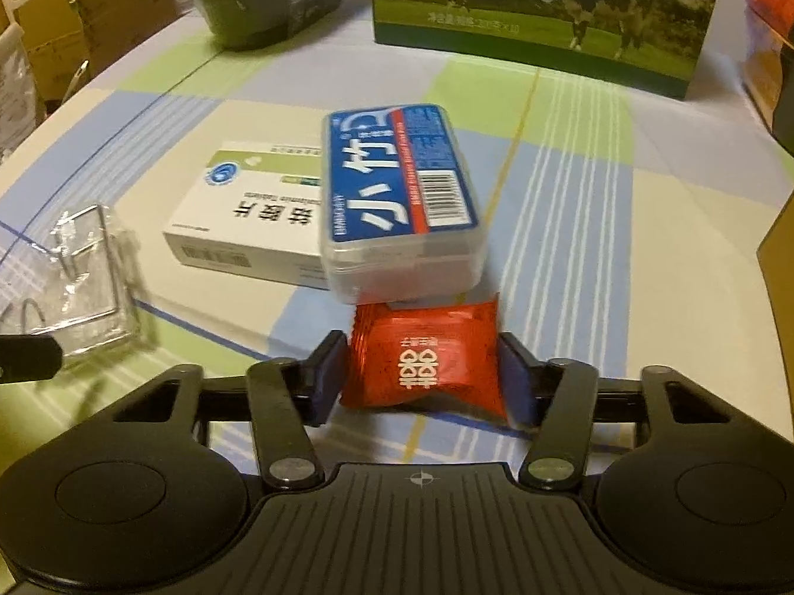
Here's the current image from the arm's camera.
To get the green-and-white box at <250, 213> more centred, should the arm rotate the camera a bit right?
Answer:
no
To slide the green-and-white box at <250, 213> toward the centre of the photo, which side of it should you push on, left or right?
Answer:
left
